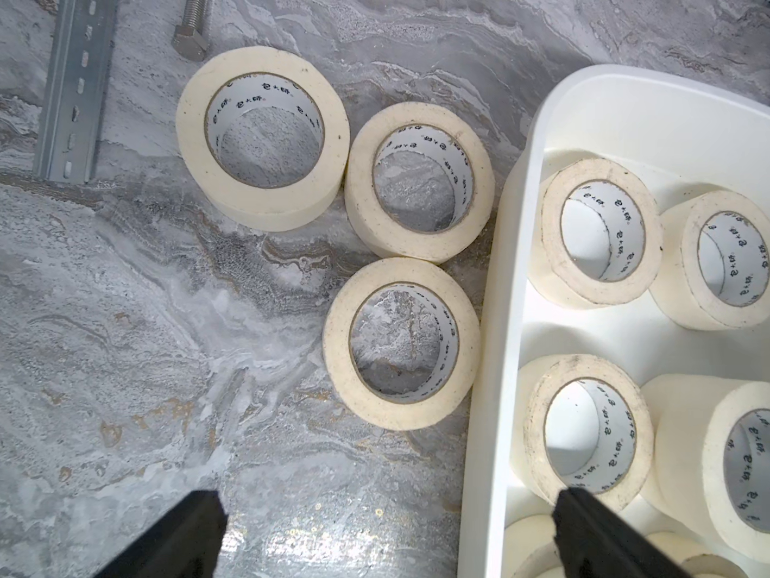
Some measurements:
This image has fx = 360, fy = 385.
### Which way, right or left, would I slide the gripper in a photo edit to move it toward the art tape roll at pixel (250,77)?
A. left
B. right
A

### If you ran np.flipud on the photo, which side would the bolt at pixel (188,42) appear on, right or left?
A. left
B. right
A

### If the gripper moved a little to the right in this view, would it get closer to the art tape roll?
A. no
B. yes
A

